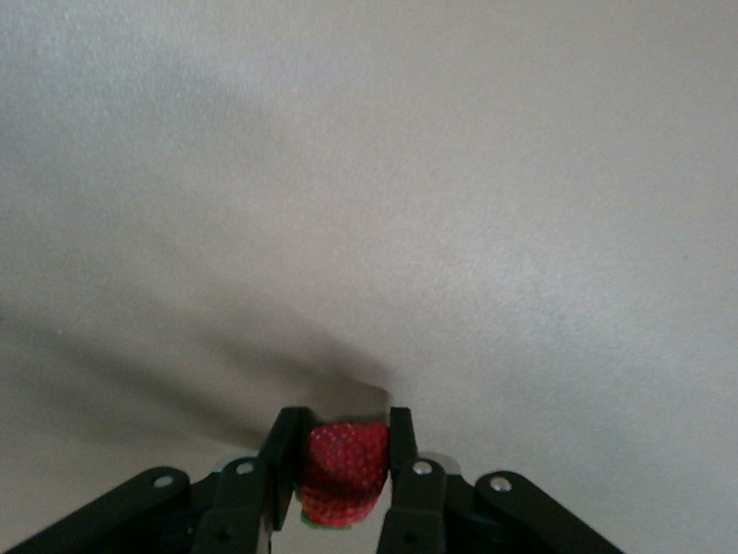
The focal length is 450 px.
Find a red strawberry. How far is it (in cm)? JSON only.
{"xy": [347, 458], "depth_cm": 13.2}
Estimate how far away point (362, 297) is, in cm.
15.1
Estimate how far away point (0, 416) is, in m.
0.141
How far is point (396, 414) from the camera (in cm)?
15.2
